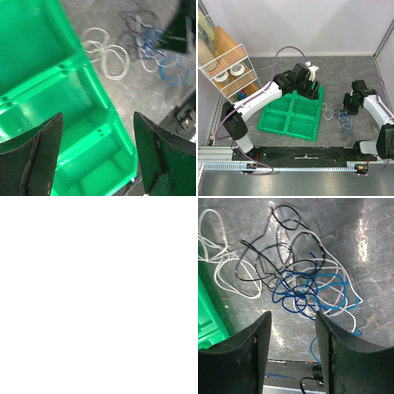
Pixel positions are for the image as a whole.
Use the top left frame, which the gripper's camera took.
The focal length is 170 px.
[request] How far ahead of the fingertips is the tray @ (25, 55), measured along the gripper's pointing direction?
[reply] Close to 16.2 cm.
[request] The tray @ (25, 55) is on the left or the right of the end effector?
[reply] Left, judging by the image.
